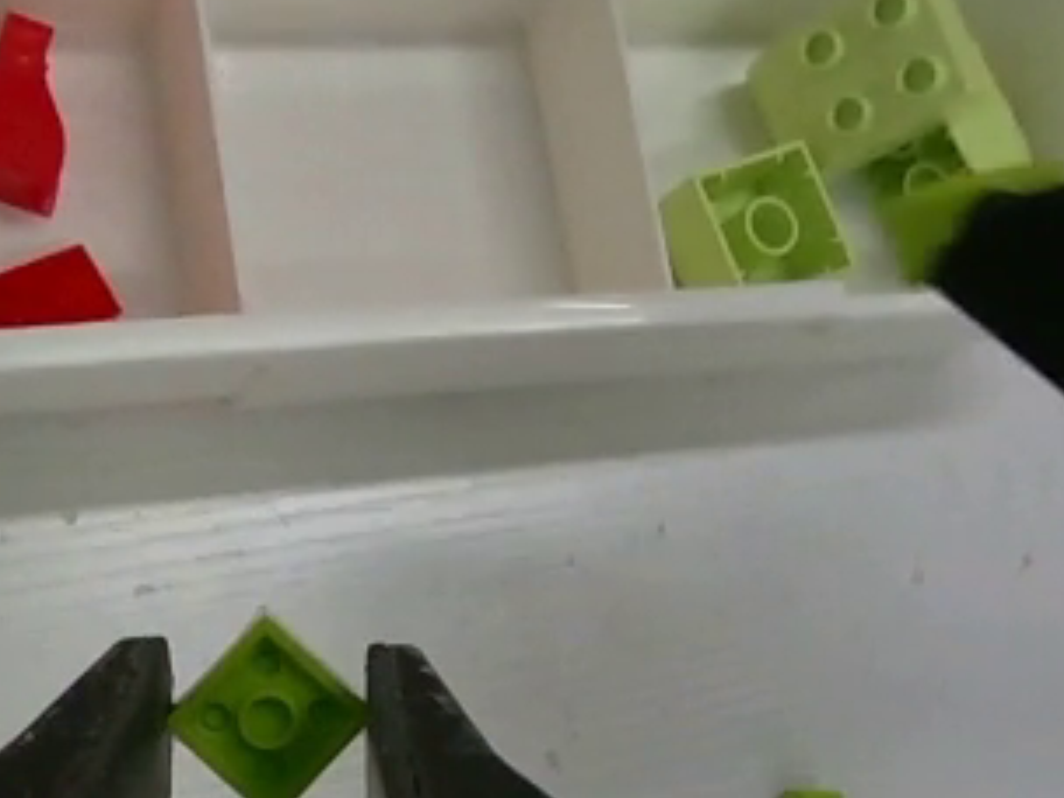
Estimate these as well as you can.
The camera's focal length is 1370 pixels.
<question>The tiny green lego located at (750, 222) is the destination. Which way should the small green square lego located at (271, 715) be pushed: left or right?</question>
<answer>Right.</answer>
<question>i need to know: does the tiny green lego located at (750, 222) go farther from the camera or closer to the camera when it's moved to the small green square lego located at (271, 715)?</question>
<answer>Closer.</answer>
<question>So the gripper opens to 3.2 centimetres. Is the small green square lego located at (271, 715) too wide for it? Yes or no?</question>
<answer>No.</answer>
